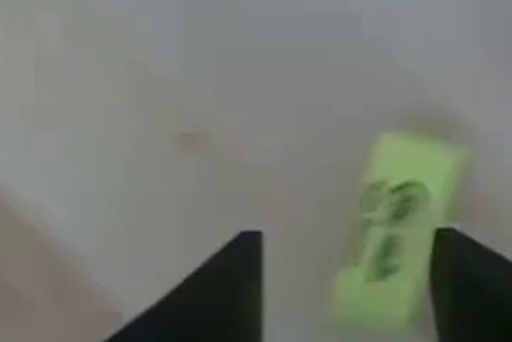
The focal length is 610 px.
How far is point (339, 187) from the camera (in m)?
0.157
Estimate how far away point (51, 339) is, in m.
0.163
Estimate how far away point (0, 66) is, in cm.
15.1
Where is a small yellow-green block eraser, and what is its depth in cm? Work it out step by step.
Position in the image: (397, 232)
Endpoints: (370, 326), (424, 135)
Size in pixels = sqrt((424 - 370)^2 + (326 - 135)^2) = 198 px
Actual size: about 5.3 cm
Depth = focal length * actual size / size in pixels = 610 * 5.3 / 198 = 16.3 cm
